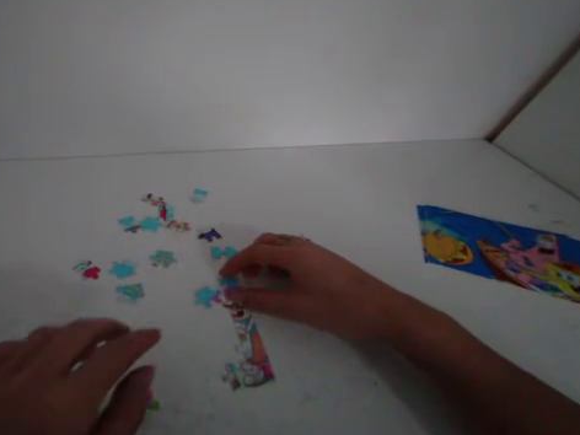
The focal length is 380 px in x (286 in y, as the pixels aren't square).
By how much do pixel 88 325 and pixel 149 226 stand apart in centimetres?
16.5

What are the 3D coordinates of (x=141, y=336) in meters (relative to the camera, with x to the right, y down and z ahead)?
(-0.089, 0.092, 0.238)

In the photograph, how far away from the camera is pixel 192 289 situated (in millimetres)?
337

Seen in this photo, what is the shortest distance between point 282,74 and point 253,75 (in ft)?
0.107

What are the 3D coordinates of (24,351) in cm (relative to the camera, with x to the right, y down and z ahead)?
(-13.3, 8.9, 19.2)

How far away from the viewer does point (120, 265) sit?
1.102ft

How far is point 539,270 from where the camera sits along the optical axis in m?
0.450

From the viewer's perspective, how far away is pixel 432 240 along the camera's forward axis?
44.6 centimetres

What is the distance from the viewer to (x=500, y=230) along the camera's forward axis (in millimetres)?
483

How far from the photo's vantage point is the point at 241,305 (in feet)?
1.111

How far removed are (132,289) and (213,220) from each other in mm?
117

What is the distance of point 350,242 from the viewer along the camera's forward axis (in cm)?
41.6

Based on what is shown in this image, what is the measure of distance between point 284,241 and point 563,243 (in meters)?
0.320

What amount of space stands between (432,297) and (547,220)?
22.3 centimetres

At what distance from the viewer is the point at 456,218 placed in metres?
0.479

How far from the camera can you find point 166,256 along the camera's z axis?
35.2cm

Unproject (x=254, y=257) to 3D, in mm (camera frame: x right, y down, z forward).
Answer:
(-31, 41, 326)
